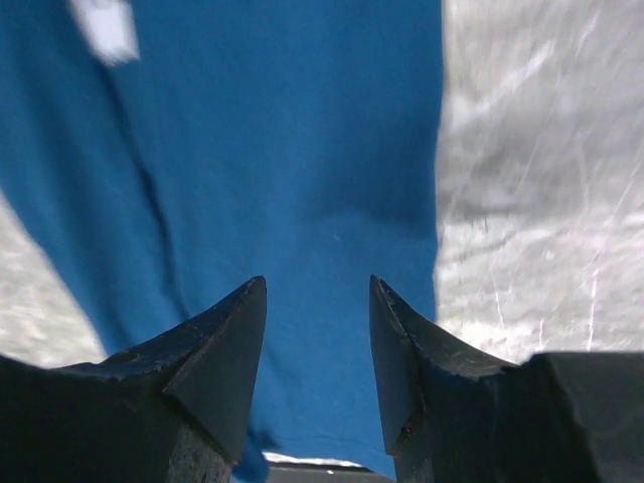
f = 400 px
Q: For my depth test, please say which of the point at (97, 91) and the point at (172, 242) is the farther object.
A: the point at (172, 242)
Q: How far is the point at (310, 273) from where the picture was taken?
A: 8.0 inches
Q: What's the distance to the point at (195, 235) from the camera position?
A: 7.9 inches
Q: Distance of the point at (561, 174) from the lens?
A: 6.3 inches
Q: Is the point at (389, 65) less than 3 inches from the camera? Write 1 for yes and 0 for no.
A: 0
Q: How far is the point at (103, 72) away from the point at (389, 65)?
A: 4.7 inches
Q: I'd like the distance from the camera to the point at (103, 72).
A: 6.5 inches
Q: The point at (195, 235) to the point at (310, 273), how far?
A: 2.4 inches
